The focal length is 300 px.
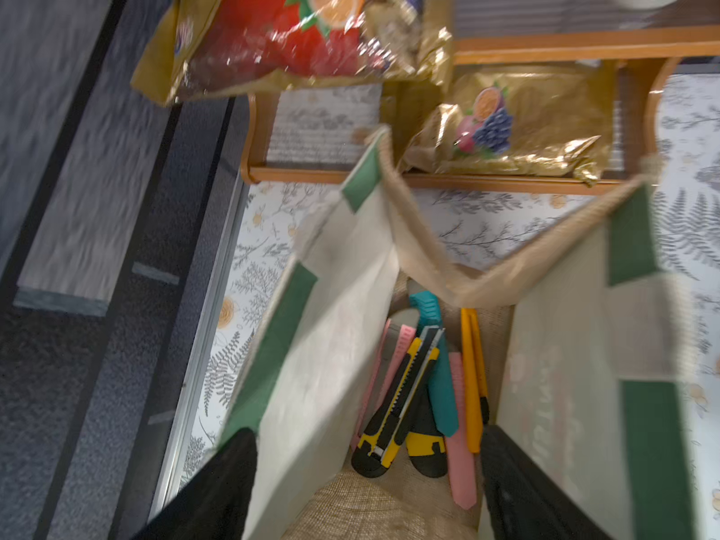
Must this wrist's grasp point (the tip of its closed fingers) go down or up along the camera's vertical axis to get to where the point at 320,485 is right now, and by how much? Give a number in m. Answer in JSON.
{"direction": "down", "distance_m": 0.125}

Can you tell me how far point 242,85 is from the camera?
26.0 cm

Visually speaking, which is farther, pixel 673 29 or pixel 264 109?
pixel 264 109

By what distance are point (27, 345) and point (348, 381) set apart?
0.276 m

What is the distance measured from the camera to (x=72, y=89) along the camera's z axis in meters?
0.275

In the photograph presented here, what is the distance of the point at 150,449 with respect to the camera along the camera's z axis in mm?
399

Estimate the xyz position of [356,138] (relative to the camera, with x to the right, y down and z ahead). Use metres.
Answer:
(-0.005, -0.175, 0.433)

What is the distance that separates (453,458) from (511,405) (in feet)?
0.263

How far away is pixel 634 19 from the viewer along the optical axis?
0.232 metres

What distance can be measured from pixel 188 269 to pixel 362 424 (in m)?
0.311

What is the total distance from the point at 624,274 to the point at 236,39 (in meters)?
0.292

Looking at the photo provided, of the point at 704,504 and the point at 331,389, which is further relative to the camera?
the point at 704,504

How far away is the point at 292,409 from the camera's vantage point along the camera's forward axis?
189 millimetres

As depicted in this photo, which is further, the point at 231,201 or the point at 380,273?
the point at 231,201

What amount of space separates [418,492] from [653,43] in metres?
0.411

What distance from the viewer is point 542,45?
0.237m

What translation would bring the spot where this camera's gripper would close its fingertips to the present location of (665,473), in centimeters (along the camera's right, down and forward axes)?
(10.9, 1.9, 1.2)

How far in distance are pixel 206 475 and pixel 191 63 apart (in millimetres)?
285

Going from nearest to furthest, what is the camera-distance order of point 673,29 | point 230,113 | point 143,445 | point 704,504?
1. point 673,29
2. point 704,504
3. point 143,445
4. point 230,113

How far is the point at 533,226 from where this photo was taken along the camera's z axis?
0.360m

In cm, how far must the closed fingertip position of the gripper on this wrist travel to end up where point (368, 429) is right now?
24.3

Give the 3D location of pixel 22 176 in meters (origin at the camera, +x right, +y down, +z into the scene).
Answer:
(-0.272, -0.071, 0.248)

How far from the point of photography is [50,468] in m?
0.289

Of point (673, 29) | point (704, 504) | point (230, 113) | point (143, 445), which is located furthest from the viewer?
point (230, 113)

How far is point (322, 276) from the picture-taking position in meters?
0.177

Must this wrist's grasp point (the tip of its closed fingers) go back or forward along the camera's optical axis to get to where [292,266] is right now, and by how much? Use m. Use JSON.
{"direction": "forward", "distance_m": 0.048}

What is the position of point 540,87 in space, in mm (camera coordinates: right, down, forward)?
(199, -189, 330)
